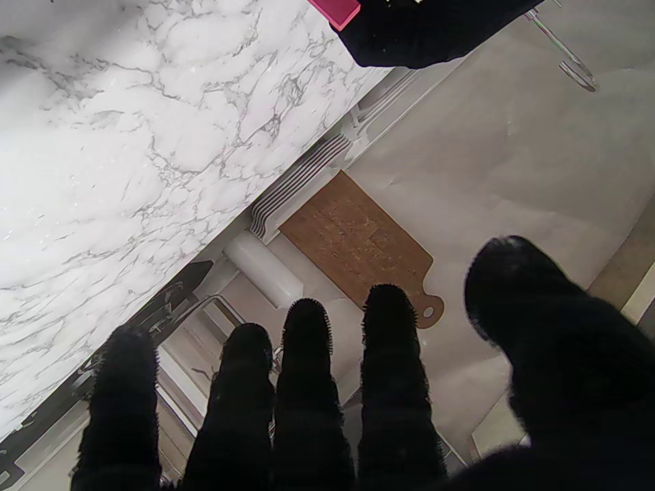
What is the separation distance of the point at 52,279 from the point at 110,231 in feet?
0.183

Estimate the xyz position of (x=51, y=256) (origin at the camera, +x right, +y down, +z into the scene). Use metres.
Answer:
(-0.197, 0.008, 0.254)

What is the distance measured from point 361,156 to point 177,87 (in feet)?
1.693

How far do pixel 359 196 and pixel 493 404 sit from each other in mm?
441

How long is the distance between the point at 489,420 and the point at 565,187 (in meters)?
0.454

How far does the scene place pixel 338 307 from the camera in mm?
663

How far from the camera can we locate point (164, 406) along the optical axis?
61.2 cm

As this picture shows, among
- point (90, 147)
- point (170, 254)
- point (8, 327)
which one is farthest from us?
point (170, 254)

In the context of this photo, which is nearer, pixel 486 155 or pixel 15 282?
pixel 15 282

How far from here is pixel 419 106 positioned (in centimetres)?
73.8

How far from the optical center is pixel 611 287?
0.706 m

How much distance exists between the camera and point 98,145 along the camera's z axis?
0.688ft

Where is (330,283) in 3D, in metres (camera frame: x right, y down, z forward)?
(0.004, 0.068, 0.670)

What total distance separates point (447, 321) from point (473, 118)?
1.285ft

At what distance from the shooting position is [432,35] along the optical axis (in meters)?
0.257

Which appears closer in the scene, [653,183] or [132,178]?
[132,178]

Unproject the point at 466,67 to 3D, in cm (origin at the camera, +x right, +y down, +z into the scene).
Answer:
(27.3, -35.3, 75.5)

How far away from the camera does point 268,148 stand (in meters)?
0.474

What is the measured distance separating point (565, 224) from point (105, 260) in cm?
76.0

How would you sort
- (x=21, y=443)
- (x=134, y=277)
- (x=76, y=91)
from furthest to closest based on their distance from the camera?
(x=21, y=443)
(x=134, y=277)
(x=76, y=91)

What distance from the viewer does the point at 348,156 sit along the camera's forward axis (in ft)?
2.330

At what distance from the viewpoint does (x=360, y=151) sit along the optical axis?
71.6cm

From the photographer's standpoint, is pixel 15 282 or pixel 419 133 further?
pixel 419 133
